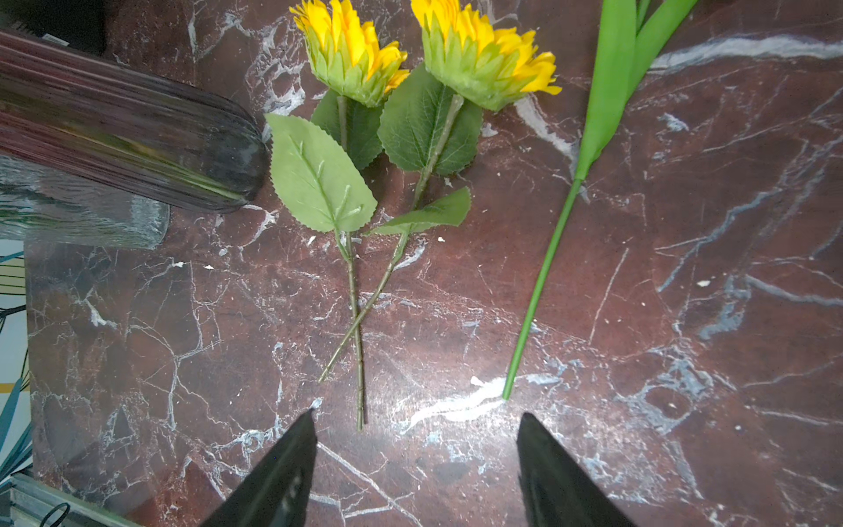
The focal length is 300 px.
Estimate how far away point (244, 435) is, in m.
0.307
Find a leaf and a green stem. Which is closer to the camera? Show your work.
Leaf: at (323, 191), depth ≈ 22.3 cm
Green stem: at (578, 182), depth ≈ 18.6 cm
Compare the depths: 18.6 < 22.3
Closer: green stem
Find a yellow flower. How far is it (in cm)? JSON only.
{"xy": [481, 59], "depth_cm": 15.9}
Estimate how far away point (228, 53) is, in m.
0.313
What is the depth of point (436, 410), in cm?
22.9
